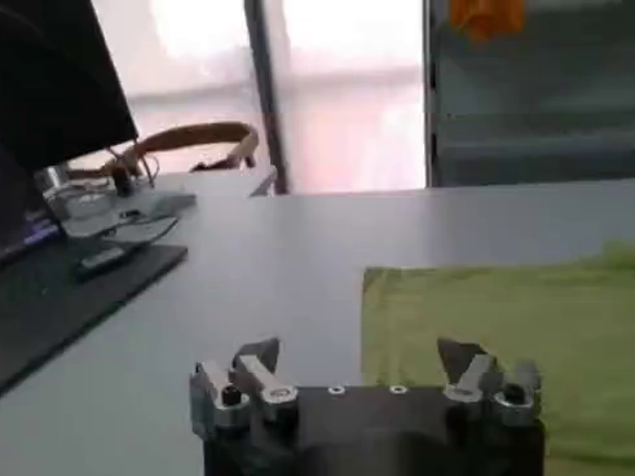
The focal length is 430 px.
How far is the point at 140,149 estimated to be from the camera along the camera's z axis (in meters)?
1.81

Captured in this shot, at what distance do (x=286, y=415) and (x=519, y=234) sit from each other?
49.3 centimetres

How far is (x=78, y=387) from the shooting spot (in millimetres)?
388

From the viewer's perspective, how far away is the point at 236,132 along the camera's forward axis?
186.1 cm

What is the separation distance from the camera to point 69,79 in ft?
2.97

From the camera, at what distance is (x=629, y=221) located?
0.53 m

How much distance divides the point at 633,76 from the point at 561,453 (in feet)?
5.05

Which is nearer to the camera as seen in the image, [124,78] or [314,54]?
[314,54]

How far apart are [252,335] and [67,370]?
0.18 meters

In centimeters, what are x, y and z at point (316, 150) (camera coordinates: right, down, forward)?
(-0.4, -39.0, 191.8)

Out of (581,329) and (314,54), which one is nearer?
(581,329)

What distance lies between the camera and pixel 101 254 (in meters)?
0.59

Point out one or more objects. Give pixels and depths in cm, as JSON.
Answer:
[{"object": "T-shirt", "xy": [564, 330], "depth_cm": 36.6}, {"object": "tabletop", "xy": [307, 247], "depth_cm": 59.0}]

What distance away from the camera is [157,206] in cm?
78.5

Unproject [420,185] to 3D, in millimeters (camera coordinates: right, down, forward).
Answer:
(454, -229, 1856)

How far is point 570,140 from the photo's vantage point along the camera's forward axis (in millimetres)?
1122

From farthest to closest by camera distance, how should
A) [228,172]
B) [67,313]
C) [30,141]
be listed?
[228,172] > [30,141] > [67,313]

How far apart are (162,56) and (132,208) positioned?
1371 millimetres
